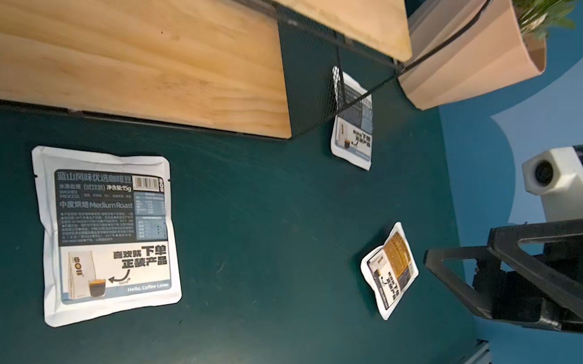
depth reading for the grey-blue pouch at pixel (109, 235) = 235 millimetres
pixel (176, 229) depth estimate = 275 millimetres
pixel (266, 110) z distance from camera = 353 millimetres
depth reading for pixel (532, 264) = 193 millimetres
